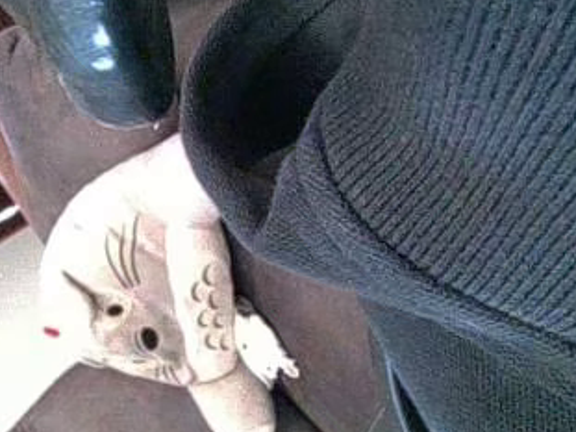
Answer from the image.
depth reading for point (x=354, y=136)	71 mm
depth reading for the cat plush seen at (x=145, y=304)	797 mm
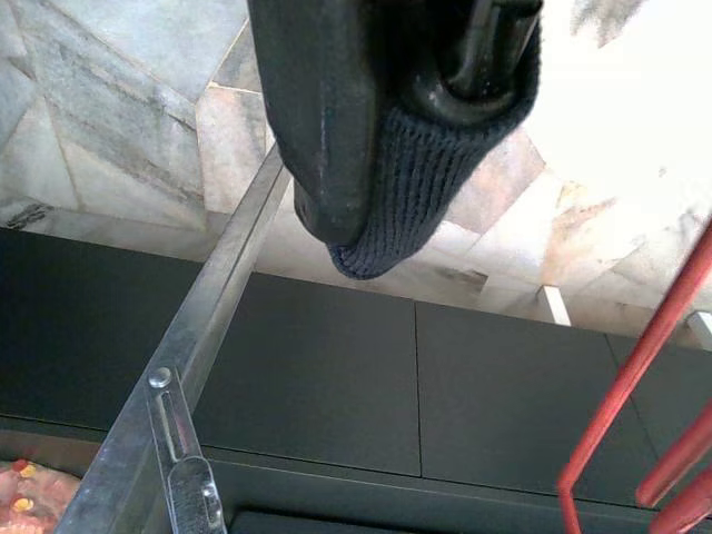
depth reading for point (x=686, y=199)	840 mm
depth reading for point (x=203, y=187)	883 mm
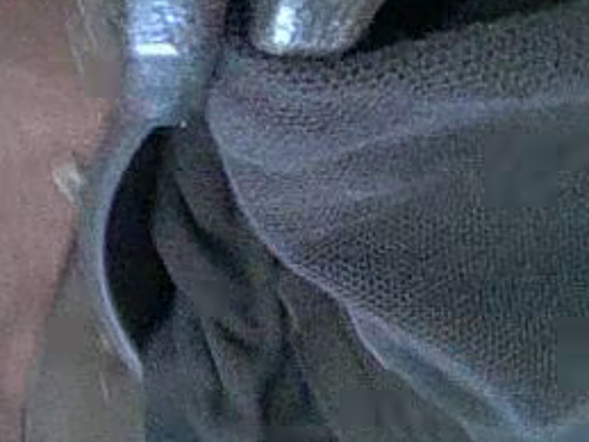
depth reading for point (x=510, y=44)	83 mm
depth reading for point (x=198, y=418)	328 mm
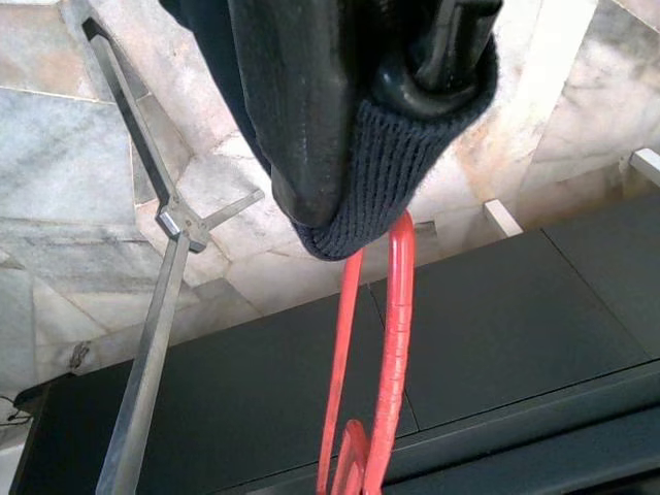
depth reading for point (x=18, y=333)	1023 mm
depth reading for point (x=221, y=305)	1089 mm
